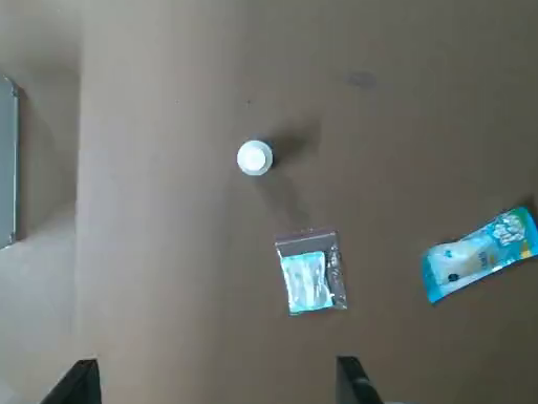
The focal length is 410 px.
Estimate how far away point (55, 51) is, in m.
0.582
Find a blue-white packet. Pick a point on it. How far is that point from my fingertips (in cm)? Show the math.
Where the fingertips would meet: at (221, 361), depth ≈ 15.6 cm
Blue-white packet: at (511, 238), depth ≈ 56.9 cm
Ahead = object depth − fingertip depth = 56.9 − 15.6 = 41.3 cm
Right of the fingertips ≈ 38.6 cm
Down from the fingertips ≈ -2.7 cm
Distance = √(ahead² + right² + down²) = √(41.3² + 38.6² + (-2.7)²) = 56.6 cm
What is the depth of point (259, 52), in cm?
56.3
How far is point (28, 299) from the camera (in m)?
0.654
